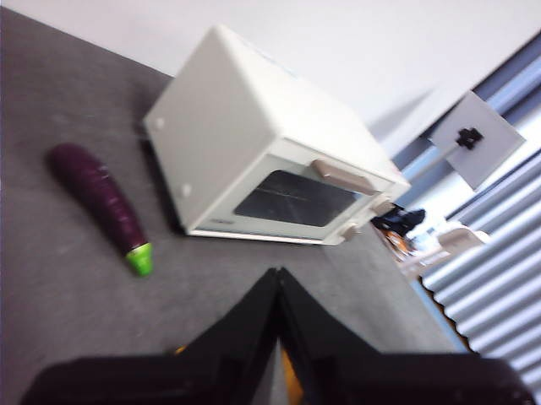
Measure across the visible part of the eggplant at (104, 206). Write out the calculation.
Actual span ~ 4.0 cm
Opposite edges: (92, 217), (122, 192)
Span in the image = sqrt((122 - 92)**2 + (217 - 192)**2) = 39 px
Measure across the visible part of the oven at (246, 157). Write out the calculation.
Actual span ~ 37.7 cm
Opposite edges: (158, 98), (351, 228)
Span in the image = sqrt((351 - 158)**2 + (228 - 98)**2) = 233 px
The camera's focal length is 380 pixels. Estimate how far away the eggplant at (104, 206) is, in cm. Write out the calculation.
Depth = focal length * actual span / span in the image = 380 * 4.0 / 39 = 39.0 cm
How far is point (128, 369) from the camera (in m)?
0.055
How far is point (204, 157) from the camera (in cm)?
45.3
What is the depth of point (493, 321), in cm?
291.2
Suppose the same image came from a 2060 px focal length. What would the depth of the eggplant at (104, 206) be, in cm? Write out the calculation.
Depth = focal length * actual span / span in the image = 2060 * 4.0 / 39 = 211.3 cm
